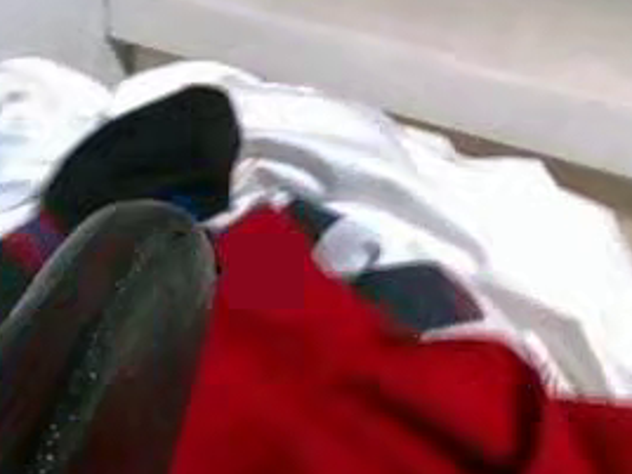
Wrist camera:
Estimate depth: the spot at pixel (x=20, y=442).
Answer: 6 cm
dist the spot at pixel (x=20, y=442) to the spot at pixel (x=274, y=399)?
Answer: 16 cm
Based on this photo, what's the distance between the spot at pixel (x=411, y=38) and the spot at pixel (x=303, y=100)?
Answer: 15 cm
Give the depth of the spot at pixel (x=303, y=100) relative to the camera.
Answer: 34 cm
